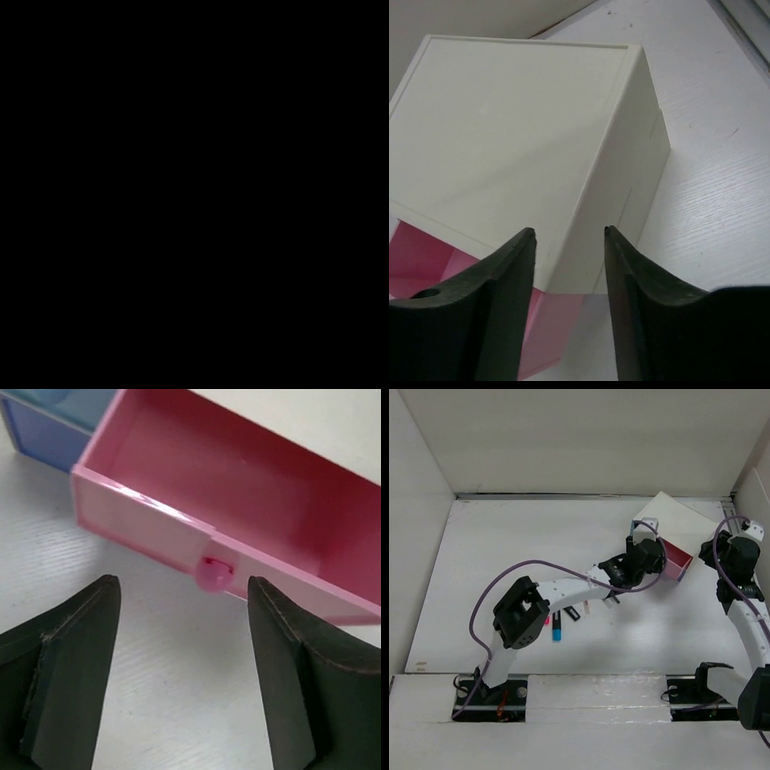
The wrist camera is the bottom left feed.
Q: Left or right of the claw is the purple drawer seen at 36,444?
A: left
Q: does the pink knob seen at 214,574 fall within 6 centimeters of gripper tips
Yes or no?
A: yes
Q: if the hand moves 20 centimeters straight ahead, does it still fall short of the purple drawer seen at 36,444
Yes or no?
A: no
